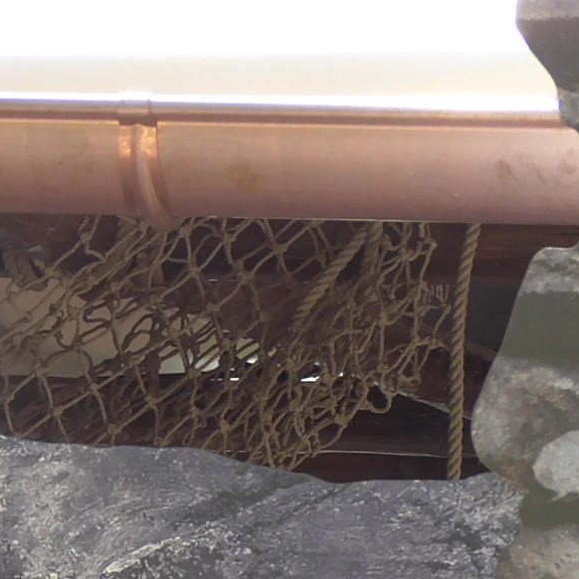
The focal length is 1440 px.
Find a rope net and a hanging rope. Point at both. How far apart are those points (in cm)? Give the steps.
Rope net: pixel (197, 336), depth: about 212.6 cm
Hanging rope: pixel (459, 354), depth: about 204.6 cm
Offset across the image: about 37.5 cm
Depth offset = 212.6 - 204.6 = 8.0 cm
Straight-line distance = sqrt(offset across the image^2 + depth offset^2) = sqrt(37.5^2 + 8.0^2) = 38.3 cm
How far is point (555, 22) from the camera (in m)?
1.267
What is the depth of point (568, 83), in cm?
128.8
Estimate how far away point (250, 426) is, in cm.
214.2
